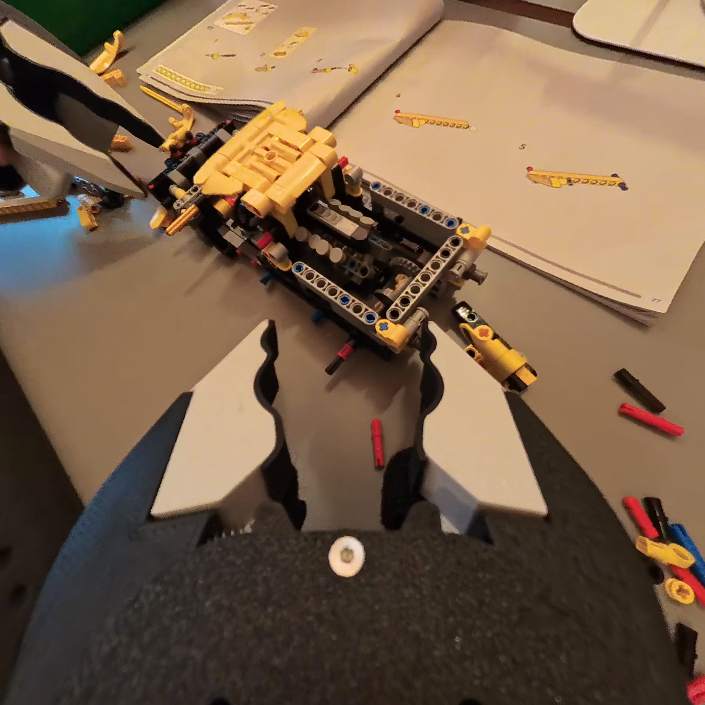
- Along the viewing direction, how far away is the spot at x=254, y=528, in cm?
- Somewhere near 6.2 centimetres.
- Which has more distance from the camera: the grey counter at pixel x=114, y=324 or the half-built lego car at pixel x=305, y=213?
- It's the grey counter.
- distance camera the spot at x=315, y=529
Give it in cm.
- Close to 14.8 centimetres.
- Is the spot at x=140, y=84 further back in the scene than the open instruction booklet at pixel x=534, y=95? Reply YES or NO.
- YES
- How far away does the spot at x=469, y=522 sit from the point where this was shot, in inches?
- It's about 2.5 inches away.
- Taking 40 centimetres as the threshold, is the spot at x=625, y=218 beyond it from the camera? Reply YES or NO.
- NO
